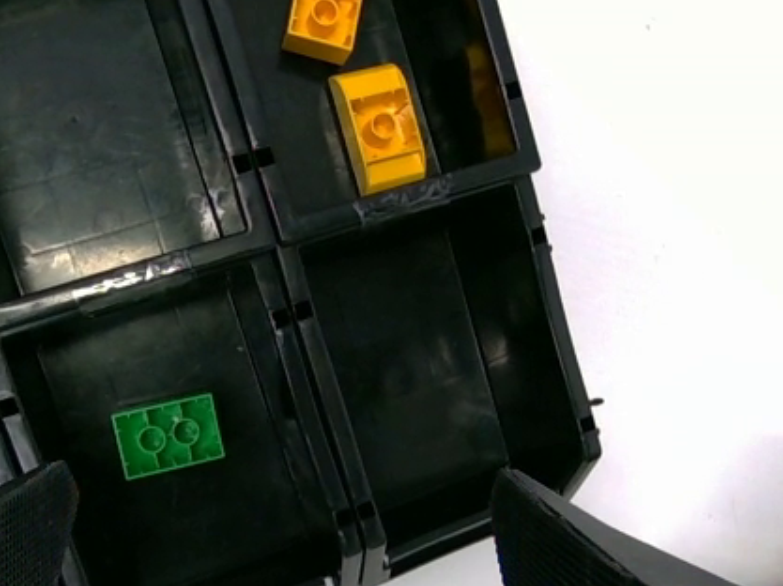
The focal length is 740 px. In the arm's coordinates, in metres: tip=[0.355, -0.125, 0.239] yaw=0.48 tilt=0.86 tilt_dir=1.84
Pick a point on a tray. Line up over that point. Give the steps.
Tray: at (218, 545)
Spot straight below the gripper: (198, 407)
Error right in the image ≈ 0.013 m
Error up in the image ≈ -0.073 m
Image right, in the arm's axes = (cos(yaw), sin(yaw)) = (cos(0.48), sin(0.48)) = (0.887, 0.462)
Image up, in the arm's axes = (-sin(yaw), cos(yaw)) = (-0.462, 0.887)
Move = error right × image right + error up × image up = 0.013 × (0.887, 0.462) + (-0.073) × (-0.462, 0.887) = (0.045, -0.059) m
Target = tip + move = (0.355, -0.125) + (0.045, -0.059) = (0.400, -0.184) m
Length of the move = √(0.045² + (-0.059)²) = 0.074 m
Lined up before the move (within 0.02 m)? 0.074 ≥ 0.02, so no
